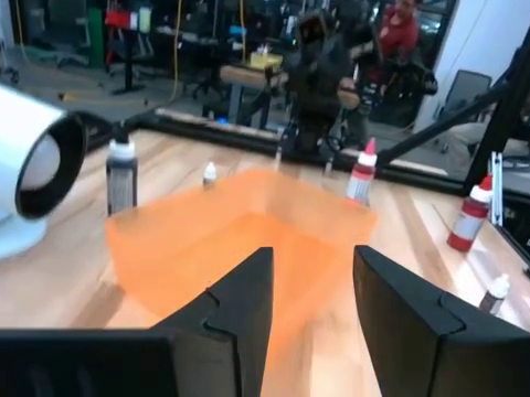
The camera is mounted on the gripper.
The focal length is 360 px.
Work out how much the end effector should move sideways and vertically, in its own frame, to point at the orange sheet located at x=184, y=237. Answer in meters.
0.128 meters left; 0.127 meters down
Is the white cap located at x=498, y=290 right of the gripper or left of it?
right
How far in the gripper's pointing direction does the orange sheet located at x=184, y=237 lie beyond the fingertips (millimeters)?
about 284 millimeters
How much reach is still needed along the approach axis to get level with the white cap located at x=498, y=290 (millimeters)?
about 249 millimeters
